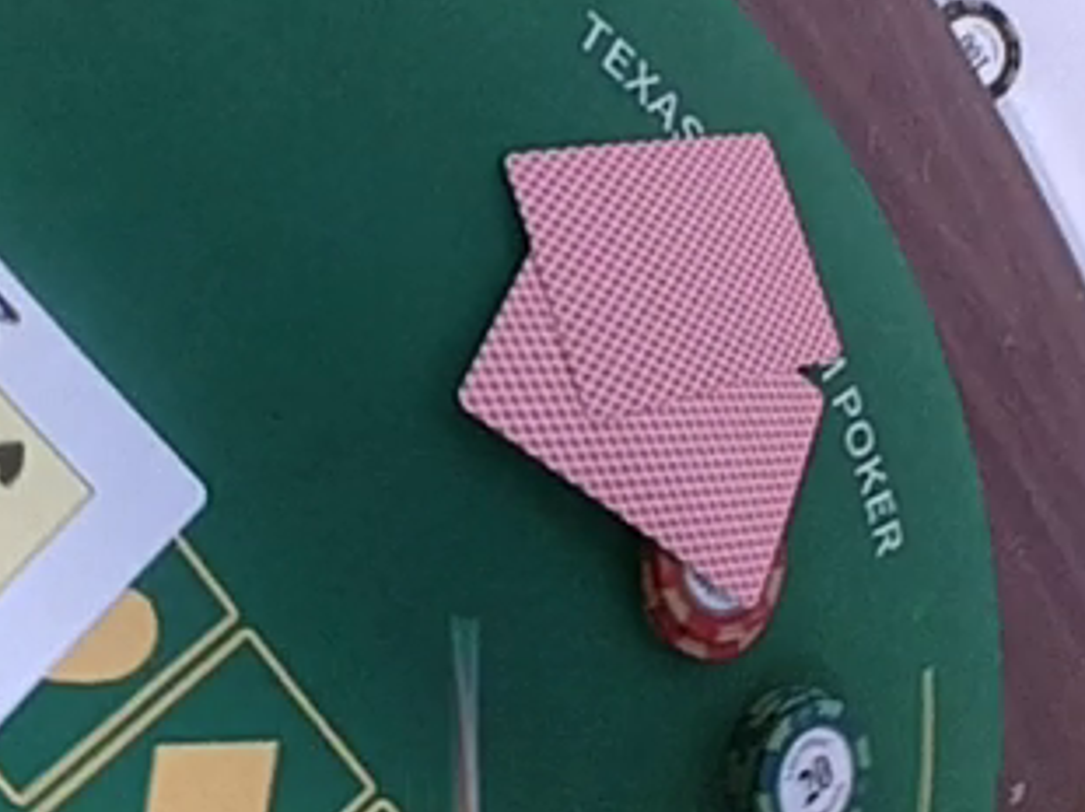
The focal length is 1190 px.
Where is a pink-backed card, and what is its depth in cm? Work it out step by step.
Position in the image: (666, 243)
Endpoints: (642, 144), (712, 394)
Span in pixels = sqrt((712 - 642)**2 + (394 - 144)**2) = 260 px
True span ~ 6.3 cm
Depth = focal length * true span / span in pixels = 1190 * 6.3 / 260 = 28.8 cm
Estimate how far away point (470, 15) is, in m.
0.259
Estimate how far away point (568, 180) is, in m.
0.266
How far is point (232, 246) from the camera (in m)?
0.227
